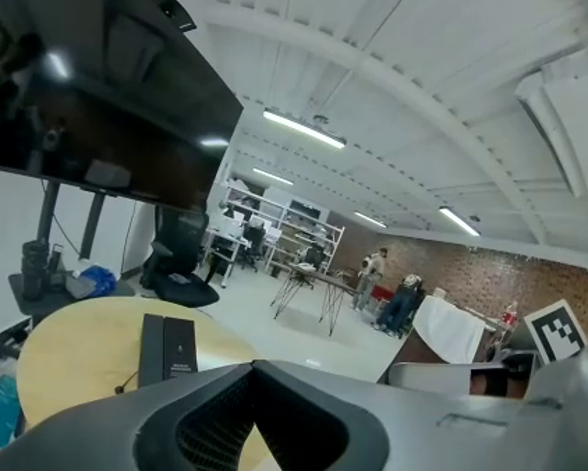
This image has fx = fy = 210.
depth from camera for pixel (403,181)
Report lengths in feet. Round it. Leave out the unit.
=> 12
Locate any table with one point.
=> (70,369)
